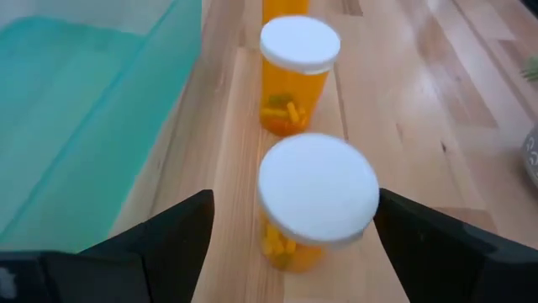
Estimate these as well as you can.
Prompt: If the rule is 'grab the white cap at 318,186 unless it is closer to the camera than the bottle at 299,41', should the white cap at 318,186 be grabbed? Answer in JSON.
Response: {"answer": "no"}

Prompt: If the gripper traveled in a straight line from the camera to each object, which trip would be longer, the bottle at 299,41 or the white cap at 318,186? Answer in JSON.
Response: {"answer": "the bottle"}

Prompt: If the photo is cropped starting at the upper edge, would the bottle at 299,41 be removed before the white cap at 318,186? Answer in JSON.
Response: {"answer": "yes"}

